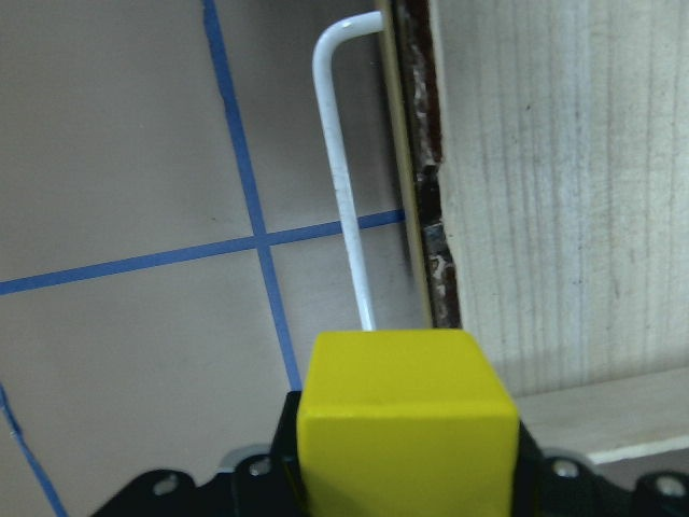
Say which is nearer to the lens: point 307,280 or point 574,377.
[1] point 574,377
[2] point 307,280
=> [1] point 574,377
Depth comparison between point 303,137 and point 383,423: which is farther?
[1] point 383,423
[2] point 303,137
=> [2] point 303,137
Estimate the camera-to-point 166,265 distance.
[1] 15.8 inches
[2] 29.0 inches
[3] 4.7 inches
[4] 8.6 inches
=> [1] 15.8 inches
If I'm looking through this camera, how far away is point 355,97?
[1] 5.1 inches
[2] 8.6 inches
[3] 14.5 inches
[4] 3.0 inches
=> [3] 14.5 inches
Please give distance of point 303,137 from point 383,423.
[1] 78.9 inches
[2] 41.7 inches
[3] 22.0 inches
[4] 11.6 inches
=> [4] 11.6 inches
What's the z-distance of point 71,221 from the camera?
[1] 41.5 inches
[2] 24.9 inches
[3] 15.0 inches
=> [3] 15.0 inches
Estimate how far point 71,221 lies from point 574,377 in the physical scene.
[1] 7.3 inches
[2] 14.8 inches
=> [2] 14.8 inches
